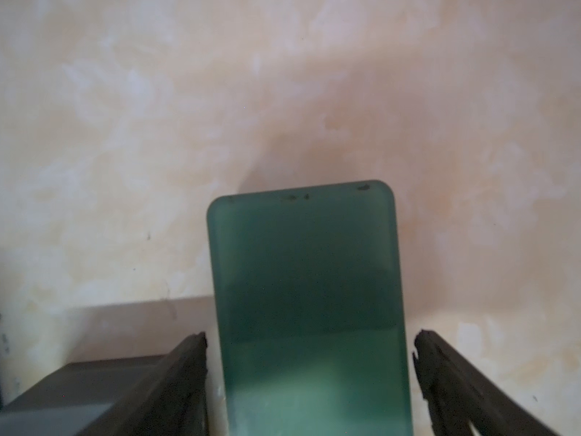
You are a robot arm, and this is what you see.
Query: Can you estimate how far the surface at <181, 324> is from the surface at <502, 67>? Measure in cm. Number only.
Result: 18.5
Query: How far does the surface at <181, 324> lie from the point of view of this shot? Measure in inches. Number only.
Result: 4.6
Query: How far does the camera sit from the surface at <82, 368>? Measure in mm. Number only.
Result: 113
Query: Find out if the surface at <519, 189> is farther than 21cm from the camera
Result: No.
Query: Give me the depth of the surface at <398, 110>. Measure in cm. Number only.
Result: 10.8
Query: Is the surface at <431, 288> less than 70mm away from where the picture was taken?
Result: No.
